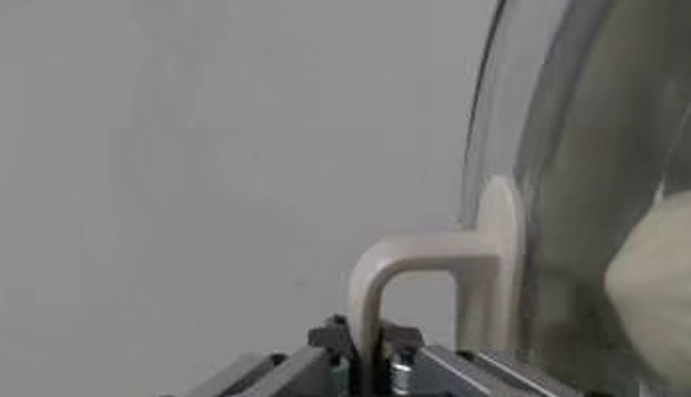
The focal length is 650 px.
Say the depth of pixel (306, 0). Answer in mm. about 508 millimetres
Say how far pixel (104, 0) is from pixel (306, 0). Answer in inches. about 6.2 inches
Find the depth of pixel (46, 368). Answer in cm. about 52.4 centimetres
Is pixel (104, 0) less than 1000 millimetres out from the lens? yes
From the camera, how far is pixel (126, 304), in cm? about 52.5 centimetres
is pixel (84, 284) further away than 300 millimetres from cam yes
